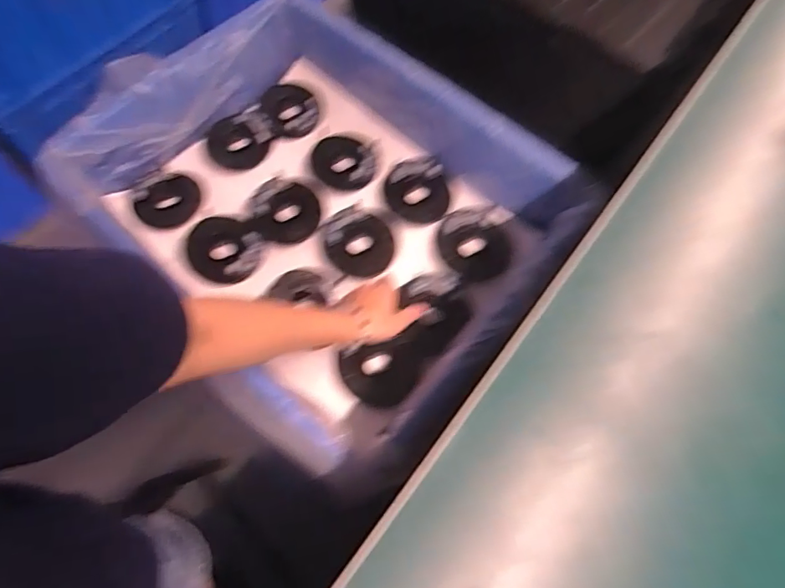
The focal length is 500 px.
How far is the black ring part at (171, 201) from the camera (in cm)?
69.2
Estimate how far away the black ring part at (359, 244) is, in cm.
65.9
